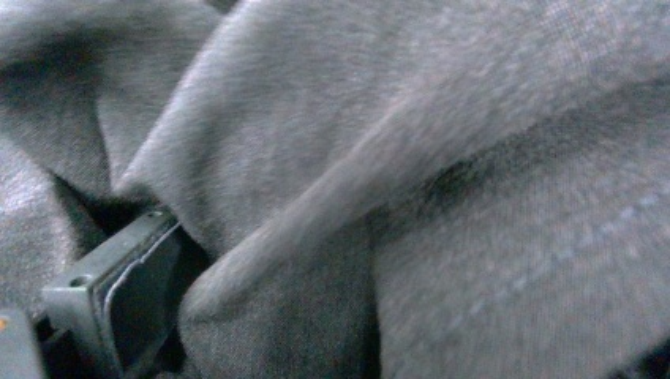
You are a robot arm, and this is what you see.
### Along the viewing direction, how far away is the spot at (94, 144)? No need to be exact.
4 in

